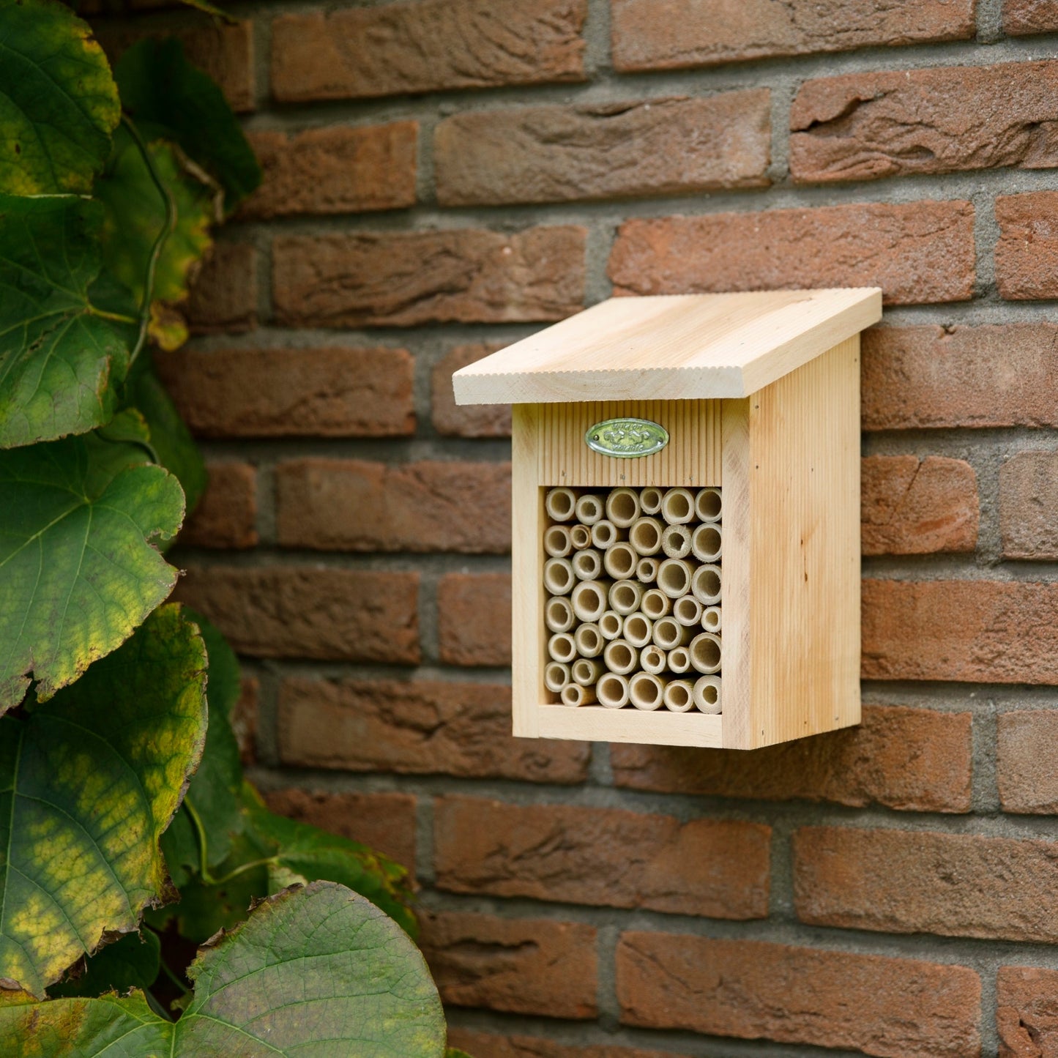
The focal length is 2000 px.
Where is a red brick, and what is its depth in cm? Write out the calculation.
Pixel: (805, 250)
Opposite edges: (611, 256), (974, 250)
Apparent size = sqrt((974 - 611)^2 + (256 - 250)^2) = 363 px
Physical size: about 19.7 cm
Distance from the camera = focal length * physical size / apparent size = 2000 * 19.7 / 363 = 108.5 cm
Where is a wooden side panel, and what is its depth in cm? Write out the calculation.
Pixel: (804, 551)
Opposite edges: (798, 735), (817, 358)
Apparent size = sqrt((817 - 798)^2 + (735 - 358)^2) = 377 px
Physical size: about 19.1 cm
Distance from the camera = focal length * physical size / apparent size = 2000 * 19.1 / 377 = 101.3 cm
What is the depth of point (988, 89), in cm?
104.6
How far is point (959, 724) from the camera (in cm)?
106.1
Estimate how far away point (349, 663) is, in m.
1.210
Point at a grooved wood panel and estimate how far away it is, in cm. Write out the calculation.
Pixel: (641, 470)
Opposite edges: (539, 446), (720, 442)
Apparent size = sqrt((720 - 539)^2 + (446 - 442)^2) = 181 px
Physical size: about 8.8 cm
Distance from the camera = focal length * physical size / apparent size = 2000 * 8.8 / 181 = 97.2 cm
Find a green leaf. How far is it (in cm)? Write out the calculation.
Pixel: (187, 113)
Opposite edges: (129, 50), (254, 190)
Apparent size = sqrt((254 - 129)^2 + (190 - 50)^2) = 188 px
Physical size: about 10.8 cm
Distance from the camera = focal length * physical size / apparent size = 2000 * 10.8 / 188 = 114.9 cm
